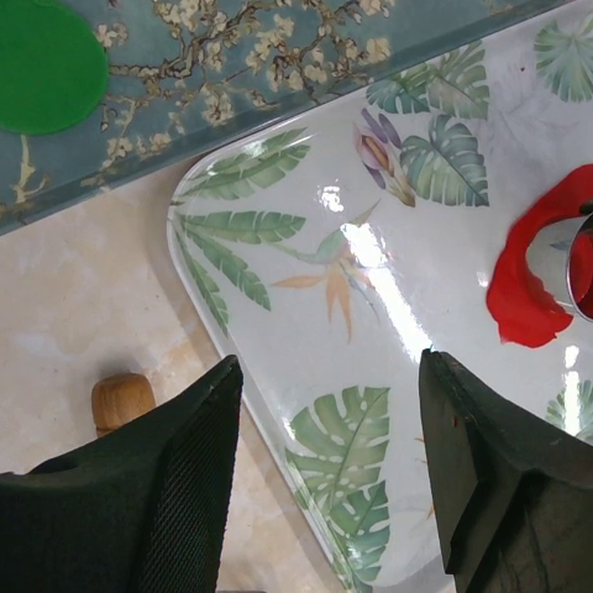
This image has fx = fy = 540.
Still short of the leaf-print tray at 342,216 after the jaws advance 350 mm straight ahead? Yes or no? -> no
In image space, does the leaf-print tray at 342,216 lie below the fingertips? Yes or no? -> no
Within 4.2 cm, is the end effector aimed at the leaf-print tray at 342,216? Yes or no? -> no
